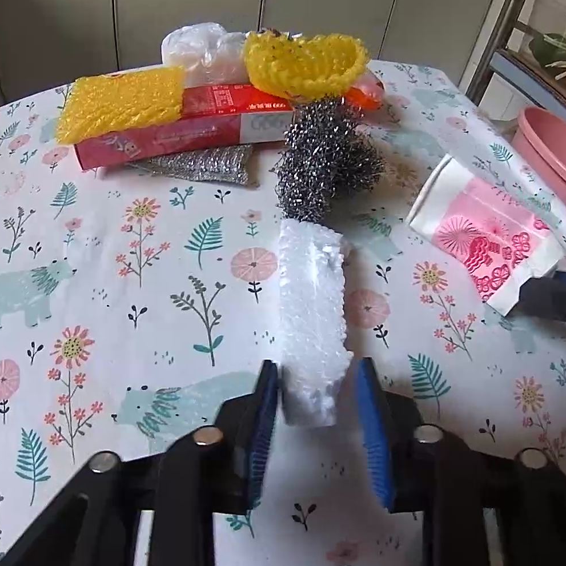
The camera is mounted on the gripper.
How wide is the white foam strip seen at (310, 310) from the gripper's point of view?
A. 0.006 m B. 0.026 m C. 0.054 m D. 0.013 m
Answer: B. 0.026 m
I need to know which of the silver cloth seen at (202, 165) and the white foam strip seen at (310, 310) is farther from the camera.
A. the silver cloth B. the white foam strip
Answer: A. the silver cloth
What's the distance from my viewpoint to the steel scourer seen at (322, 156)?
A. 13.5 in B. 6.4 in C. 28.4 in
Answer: B. 6.4 in
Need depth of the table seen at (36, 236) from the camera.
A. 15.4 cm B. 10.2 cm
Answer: A. 15.4 cm
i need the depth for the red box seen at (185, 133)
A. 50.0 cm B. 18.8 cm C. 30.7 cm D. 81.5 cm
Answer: B. 18.8 cm
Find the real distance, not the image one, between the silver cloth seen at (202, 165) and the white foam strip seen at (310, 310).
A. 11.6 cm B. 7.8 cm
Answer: A. 11.6 cm
